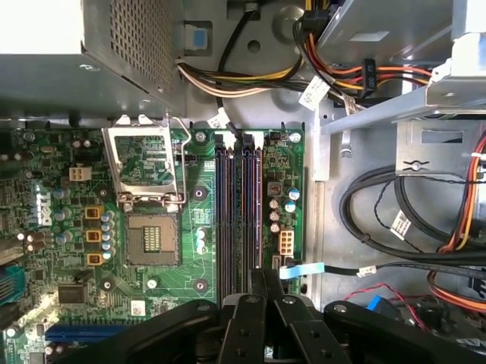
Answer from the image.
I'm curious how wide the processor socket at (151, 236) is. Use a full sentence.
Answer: To fit around the processor socket at (151, 236), the fingers should spread 0.041 meters.
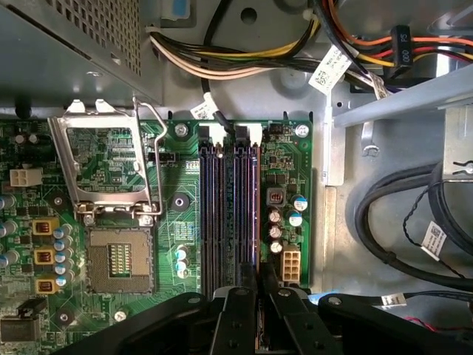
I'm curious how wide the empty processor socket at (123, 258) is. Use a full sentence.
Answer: To fit around the empty processor socket at (123, 258), the fingers should spread 0.039 meters.
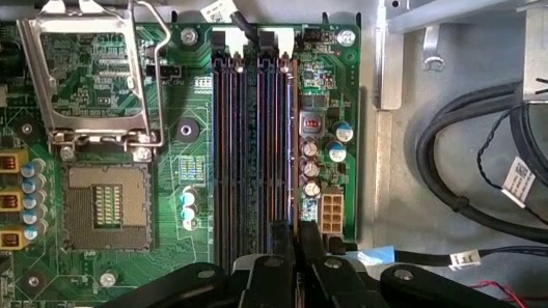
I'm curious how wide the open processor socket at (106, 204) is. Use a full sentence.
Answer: To fit around the open processor socket at (106, 204), the fingers should spread 0.039 meters.
